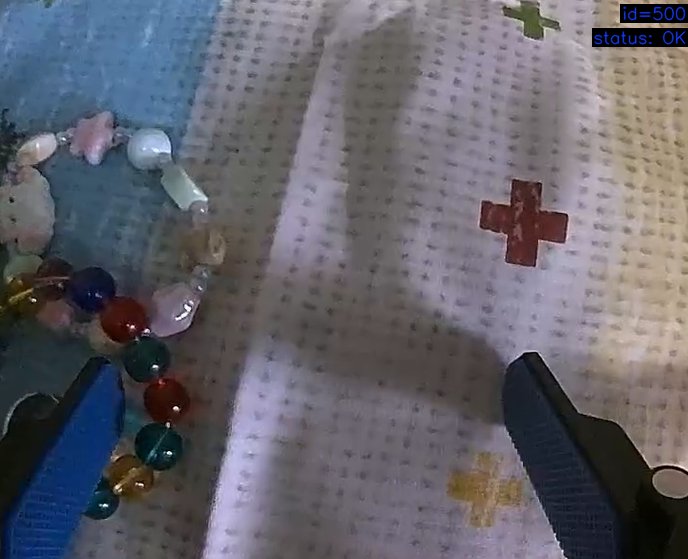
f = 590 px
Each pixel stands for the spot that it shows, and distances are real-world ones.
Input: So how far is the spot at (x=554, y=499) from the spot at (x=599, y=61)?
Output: 10.8 cm
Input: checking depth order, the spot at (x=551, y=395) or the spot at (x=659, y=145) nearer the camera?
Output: the spot at (x=551, y=395)
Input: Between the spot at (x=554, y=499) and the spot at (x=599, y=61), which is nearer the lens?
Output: the spot at (x=554, y=499)
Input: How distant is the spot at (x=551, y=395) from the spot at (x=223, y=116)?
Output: 9.5 cm
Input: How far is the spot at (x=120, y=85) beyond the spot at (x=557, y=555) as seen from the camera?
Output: 3.5 cm
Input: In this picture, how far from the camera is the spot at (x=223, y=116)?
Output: 13.4 cm
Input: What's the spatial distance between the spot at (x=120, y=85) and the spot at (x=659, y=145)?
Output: 13.9 cm
